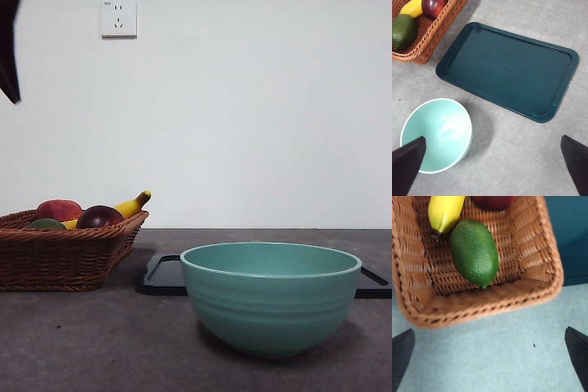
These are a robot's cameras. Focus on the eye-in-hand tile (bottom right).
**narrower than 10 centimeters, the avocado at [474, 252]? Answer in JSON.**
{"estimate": true}

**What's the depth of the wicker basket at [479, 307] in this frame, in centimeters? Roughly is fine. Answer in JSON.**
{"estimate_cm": 23}

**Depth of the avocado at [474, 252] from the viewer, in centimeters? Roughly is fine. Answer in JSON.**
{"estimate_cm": 24}

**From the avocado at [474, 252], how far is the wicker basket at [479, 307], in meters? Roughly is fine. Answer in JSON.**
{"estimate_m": 0.07}

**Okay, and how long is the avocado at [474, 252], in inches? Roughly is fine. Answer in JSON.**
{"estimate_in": 3}

